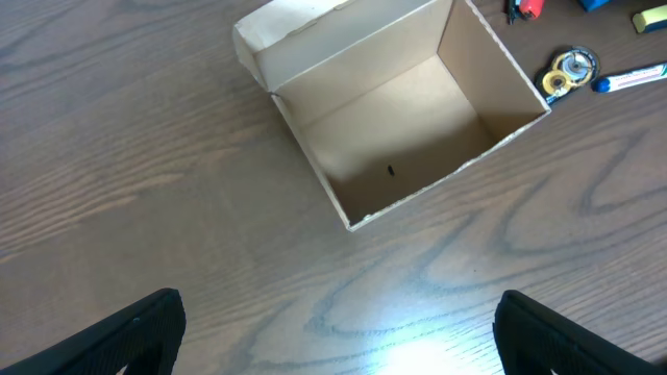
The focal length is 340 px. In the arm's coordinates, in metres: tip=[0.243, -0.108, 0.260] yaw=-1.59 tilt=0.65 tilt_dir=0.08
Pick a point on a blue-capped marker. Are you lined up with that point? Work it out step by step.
Blue-capped marker: pixel (610, 83)
Where the gripper would land if lowered straight down: (354, 266)
Gap right in the picture ≈ 0.269 m
Gap up in the picture ≈ 0.190 m
Picture right, in the arm's axes = (cos(yaw), sin(yaw)) = (cos(-1.59), sin(-1.59)) = (-0.019, -1.000)
Picture up, in the arm's axes = (-sin(yaw), cos(yaw)) = (1.000, -0.019)
Move = gap right × picture right + gap up × picture up = 0.269 × (-0.019, -1.000) + 0.190 × (1.000, -0.019) = (0.185, -0.273) m
New position = tip + move = (0.243, -0.108) + (0.185, -0.273) = (0.428, -0.381) m
Distance to move = √(0.185² + (-0.273)²) = 0.330 m
Lined up (within 0.02 m)? 0.330 ≥ 0.02, so no
